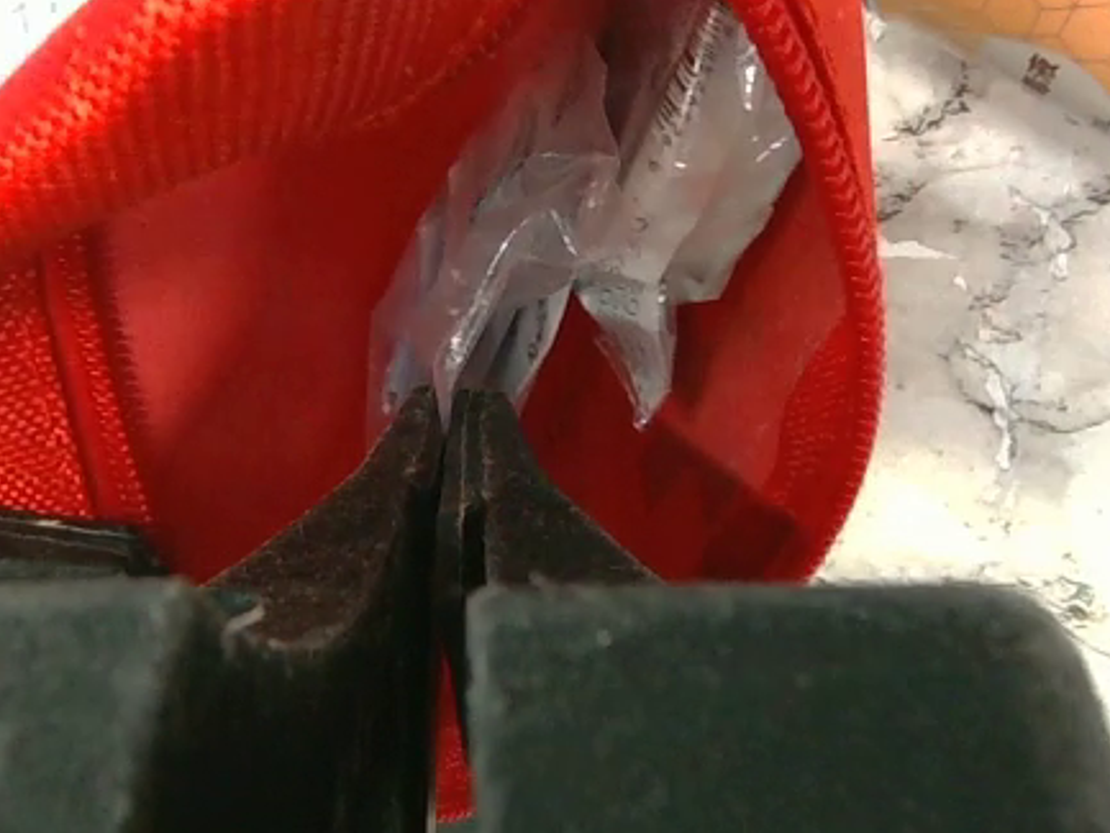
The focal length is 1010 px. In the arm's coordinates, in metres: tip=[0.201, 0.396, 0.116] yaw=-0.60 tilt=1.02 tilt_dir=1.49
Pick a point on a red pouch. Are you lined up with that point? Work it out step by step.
Red pouch: pixel (106, 316)
Spot straight below the gripper: (456, 408)
Offset right in the image ~ 0.000 m
Offset up in the image ~ 0.017 m
Image right, in the arm's axes = (cos(yaw), sin(yaw)) = (cos(-0.60), sin(-0.60)) = (0.825, -0.565)
Image up, in the arm's axes = (-sin(yaw), cos(yaw)) = (0.565, 0.825)
Move = offset right * image right + offset up * image up = 0.000 * (0.825, -0.565) + 0.017 * (0.565, 0.825) = (0.010, 0.014) m
Target = tip + move = (0.201, 0.396) + (0.010, 0.014) = (0.211, 0.410) m
Length of the move = sqrt(0.010**2 + 0.014**2) = 0.017 m
Lined up (within 0.02 m)? 0.017 < 0.02, so yes
